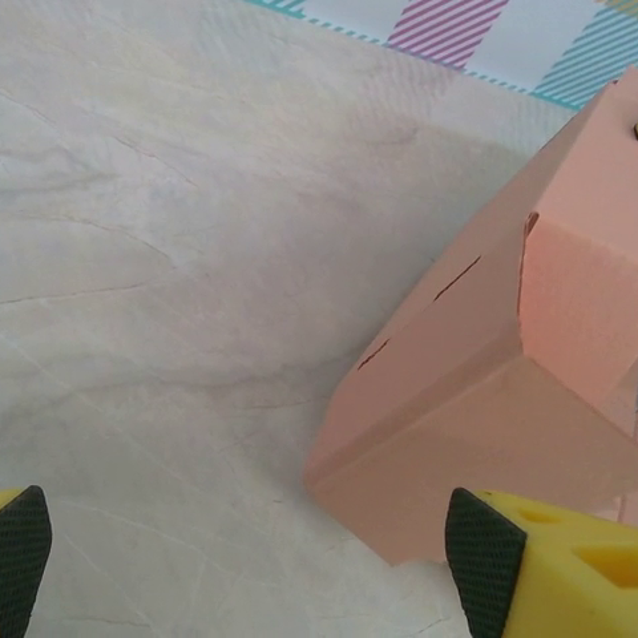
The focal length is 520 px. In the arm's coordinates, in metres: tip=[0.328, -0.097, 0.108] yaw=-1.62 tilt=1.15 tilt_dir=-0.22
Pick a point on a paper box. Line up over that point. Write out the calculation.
Paper box: at (497, 382)
Going straight down, the gripper lands at: (148, 607)
Offset right in the image ~ 0.057 m
Offset up in the image ~ 0.033 m
Image right, in the arm's axes = (cos(yaw), sin(yaw)) = (cos(-1.62), sin(-1.62)) = (-0.049, -0.999)
Image up, in the arm's axes = (-sin(yaw), cos(yaw)) = (0.999, -0.049)
Move = offset right * image right + offset up * image up = 0.057 * (-0.049, -0.999) + 0.033 * (0.999, -0.049) = (0.030, -0.059) m
New position = tip + move = (0.328, -0.097) + (0.030, -0.059) = (0.358, -0.156) m
Distance to move = sqrt(0.030**2 + (-0.059)**2) = 0.066 m
Lined up already (within 0.02 m)? 0.066 >= 0.02, so no
